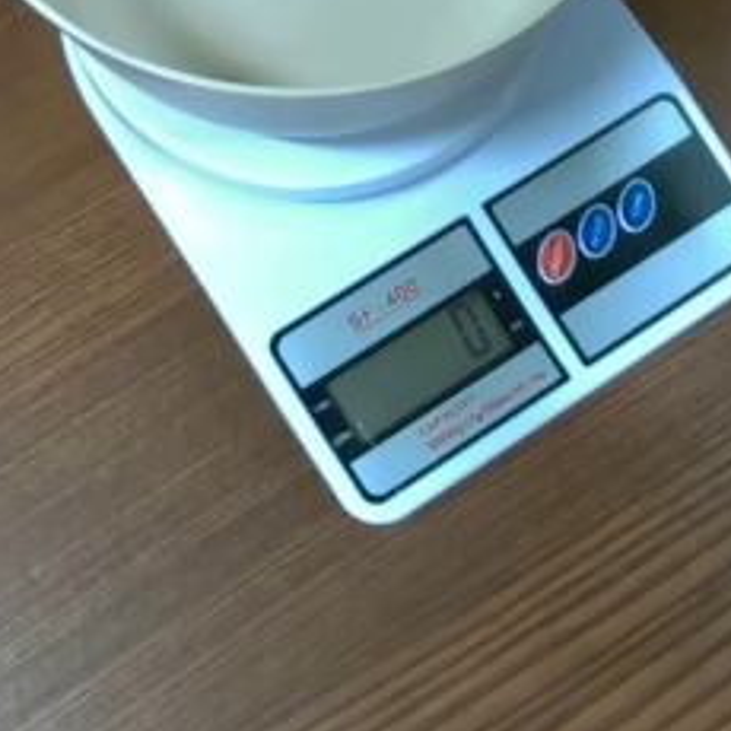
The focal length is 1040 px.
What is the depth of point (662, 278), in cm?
30.0
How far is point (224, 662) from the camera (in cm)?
29.3
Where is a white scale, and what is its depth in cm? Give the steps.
Location: (449, 268)
Edge pixels: (211, 297), (638, 26)
Span in the image = √((638 - 211)² + (297 - 26)²) = 506 px
True span ≈ 14.9 cm
Depth = focal length × true span / span in the image = 1040 × 14.9 / 506 = 30.6 cm
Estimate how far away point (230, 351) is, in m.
0.309
